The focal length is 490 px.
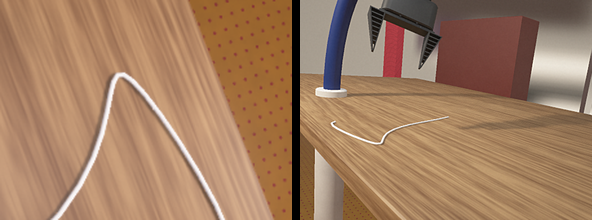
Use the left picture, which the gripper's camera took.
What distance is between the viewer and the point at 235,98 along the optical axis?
4.045 ft

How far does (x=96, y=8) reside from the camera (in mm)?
320

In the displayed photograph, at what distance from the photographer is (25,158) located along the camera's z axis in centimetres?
28.9

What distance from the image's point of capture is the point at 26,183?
287mm

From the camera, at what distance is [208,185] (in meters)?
0.33

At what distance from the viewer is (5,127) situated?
0.29 m

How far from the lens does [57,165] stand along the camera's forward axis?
0.967 ft
